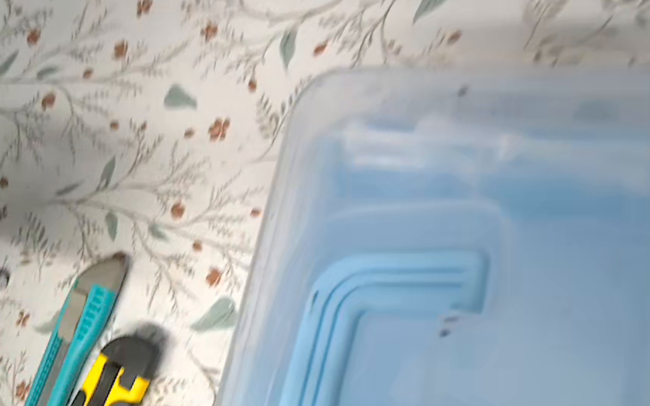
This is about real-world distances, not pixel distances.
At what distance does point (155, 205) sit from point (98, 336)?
0.305 feet

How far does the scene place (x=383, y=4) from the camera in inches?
14.32

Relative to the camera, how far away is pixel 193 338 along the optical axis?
0.307 meters

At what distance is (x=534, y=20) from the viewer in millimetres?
330

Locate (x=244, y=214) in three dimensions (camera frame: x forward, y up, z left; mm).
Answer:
(331, -8, 54)

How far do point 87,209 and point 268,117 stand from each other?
0.490 feet

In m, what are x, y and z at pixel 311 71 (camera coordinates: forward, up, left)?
(0.359, 0.079, 0.013)

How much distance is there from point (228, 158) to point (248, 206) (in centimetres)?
3.8

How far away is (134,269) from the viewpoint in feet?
1.106

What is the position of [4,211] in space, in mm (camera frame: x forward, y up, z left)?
(388, -6, 261)

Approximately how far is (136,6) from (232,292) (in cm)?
25.4

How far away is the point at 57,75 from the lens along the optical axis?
1.403ft

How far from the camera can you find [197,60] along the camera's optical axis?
391 mm

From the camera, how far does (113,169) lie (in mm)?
374

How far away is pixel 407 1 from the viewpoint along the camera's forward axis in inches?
14.14

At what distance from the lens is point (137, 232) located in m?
0.348

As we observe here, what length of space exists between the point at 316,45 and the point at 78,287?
8.76 inches
